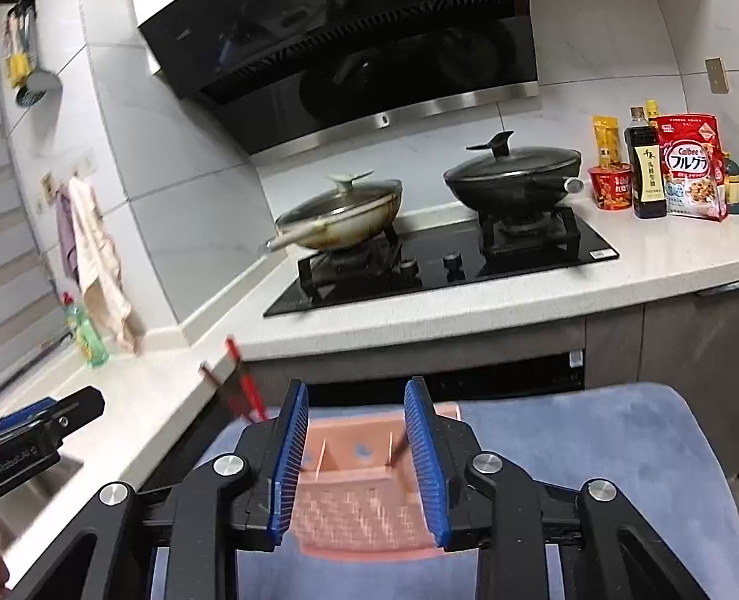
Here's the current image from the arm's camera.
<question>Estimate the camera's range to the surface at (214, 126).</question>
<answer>996 mm</answer>
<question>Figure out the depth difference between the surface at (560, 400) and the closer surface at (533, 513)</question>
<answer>395 mm</answer>
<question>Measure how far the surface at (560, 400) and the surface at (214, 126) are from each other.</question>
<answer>1099 mm</answer>
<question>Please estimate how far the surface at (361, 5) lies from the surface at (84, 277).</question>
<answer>858 mm</answer>
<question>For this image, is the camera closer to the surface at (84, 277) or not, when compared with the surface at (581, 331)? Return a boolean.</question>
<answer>false</answer>
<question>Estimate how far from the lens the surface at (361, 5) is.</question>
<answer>643 mm</answer>
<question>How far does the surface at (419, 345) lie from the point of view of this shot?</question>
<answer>678 mm</answer>
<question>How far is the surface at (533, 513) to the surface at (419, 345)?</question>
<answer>619 mm</answer>
